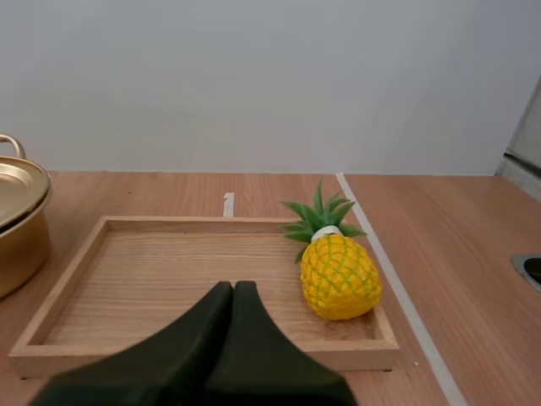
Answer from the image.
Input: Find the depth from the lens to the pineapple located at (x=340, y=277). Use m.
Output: Somewhere near 0.234 meters.
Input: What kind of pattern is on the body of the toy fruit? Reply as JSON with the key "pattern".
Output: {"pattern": "criss-cross diamonds"}
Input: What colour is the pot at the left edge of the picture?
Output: Gold
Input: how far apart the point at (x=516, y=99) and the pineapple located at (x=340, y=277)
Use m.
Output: Close to 0.425 meters.
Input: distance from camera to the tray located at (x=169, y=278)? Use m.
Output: Roughly 0.294 meters.
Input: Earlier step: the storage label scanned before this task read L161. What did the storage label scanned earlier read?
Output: L161
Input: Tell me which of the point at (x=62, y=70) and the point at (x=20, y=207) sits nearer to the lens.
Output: That's the point at (x=20, y=207).
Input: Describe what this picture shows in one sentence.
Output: A toy pineapple rests in a shallow wooden tray on a wood-grain table, with a metal pot to the left and dark gripper fingers in the foreground.
